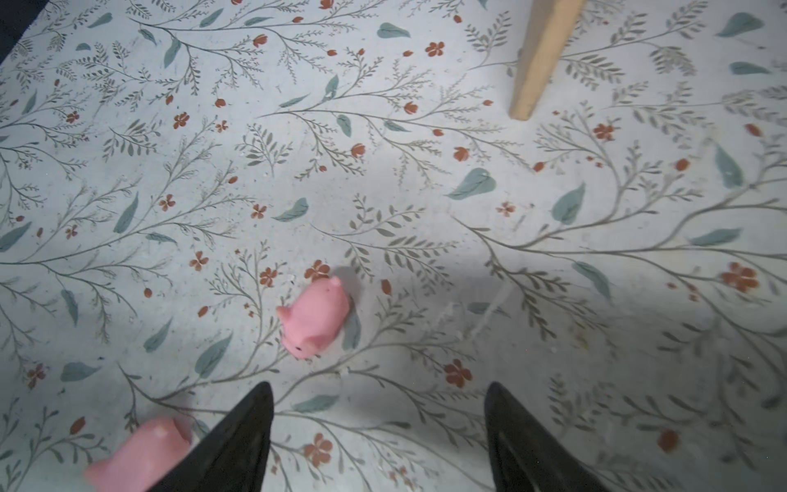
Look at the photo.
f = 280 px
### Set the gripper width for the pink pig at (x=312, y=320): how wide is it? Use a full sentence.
The pink pig at (x=312, y=320) has a width of 0.031 m.

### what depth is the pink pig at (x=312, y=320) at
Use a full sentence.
Relative to the camera, the pink pig at (x=312, y=320) sits at a depth of 0.154 m.

